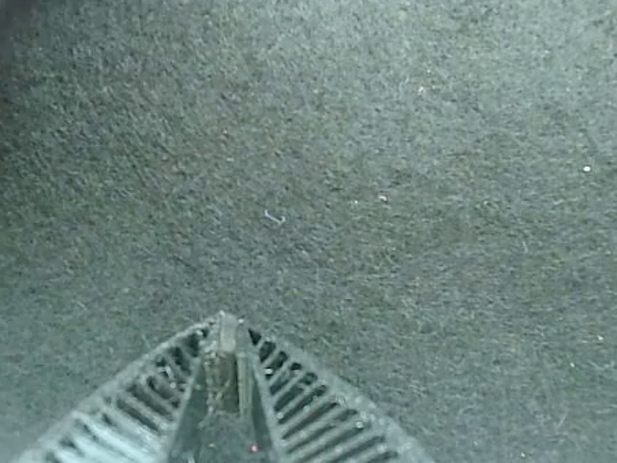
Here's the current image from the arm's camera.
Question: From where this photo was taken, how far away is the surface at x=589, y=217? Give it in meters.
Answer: 0.154 meters

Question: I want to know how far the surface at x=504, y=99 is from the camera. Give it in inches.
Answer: 6.1 inches

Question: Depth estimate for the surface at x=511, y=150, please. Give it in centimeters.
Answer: 15.4 centimeters

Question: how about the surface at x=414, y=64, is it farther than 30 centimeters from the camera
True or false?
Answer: False

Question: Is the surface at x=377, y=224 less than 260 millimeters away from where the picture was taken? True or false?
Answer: True

